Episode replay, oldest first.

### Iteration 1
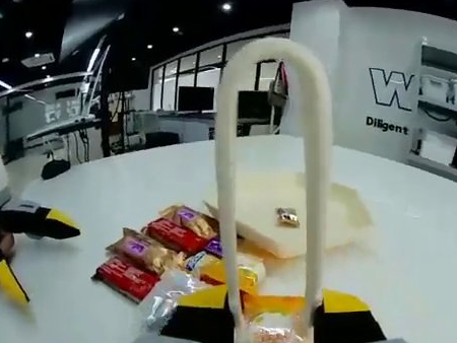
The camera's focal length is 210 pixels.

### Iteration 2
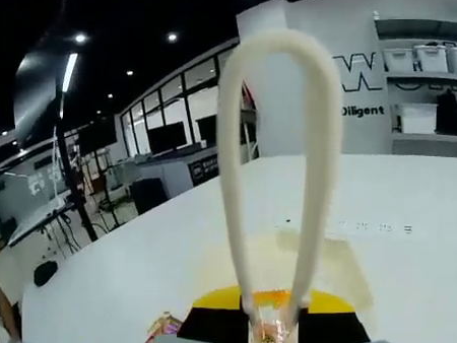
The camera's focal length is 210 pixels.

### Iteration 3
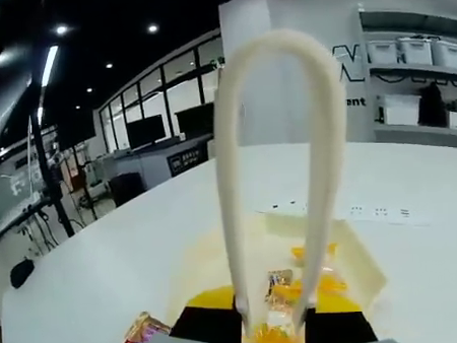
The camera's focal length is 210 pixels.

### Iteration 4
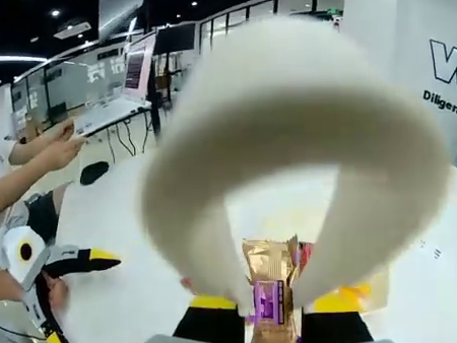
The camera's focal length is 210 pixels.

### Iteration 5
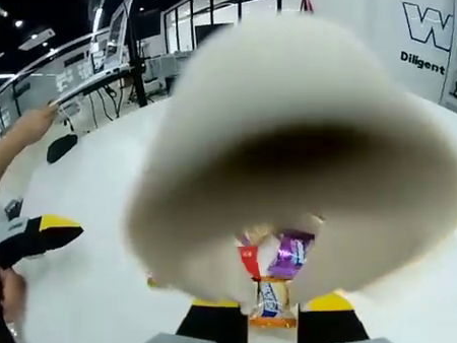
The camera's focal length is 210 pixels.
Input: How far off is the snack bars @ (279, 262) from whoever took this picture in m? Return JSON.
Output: {"answer_m": 0.14}
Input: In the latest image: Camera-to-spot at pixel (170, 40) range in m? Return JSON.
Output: {"answer_m": 4.92}
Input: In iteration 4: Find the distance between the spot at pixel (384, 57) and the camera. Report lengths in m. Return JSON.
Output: {"answer_m": 1.57}
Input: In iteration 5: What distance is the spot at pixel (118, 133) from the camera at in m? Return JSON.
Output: {"answer_m": 0.42}
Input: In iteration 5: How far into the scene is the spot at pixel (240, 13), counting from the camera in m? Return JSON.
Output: {"answer_m": 3.33}
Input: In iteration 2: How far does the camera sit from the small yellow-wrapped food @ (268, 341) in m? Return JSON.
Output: {"answer_m": 0.09}
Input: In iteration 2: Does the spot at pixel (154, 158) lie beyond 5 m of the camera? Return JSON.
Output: {"answer": false}
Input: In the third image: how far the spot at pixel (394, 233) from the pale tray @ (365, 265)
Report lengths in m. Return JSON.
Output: {"answer_m": 0.12}
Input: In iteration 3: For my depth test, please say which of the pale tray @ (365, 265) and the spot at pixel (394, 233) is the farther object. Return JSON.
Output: {"answer": "spot at pixel (394, 233)"}
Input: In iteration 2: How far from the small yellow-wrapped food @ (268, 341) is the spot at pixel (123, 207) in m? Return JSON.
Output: {"answer_m": 4.11}
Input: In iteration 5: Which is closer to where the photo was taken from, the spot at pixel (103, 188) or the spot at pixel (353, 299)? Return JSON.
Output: {"answer": "spot at pixel (353, 299)"}
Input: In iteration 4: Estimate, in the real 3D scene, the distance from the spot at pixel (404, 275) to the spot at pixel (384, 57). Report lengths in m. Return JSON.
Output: {"answer_m": 2.34}
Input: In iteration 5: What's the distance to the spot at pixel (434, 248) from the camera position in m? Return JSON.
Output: {"answer_m": 0.12}
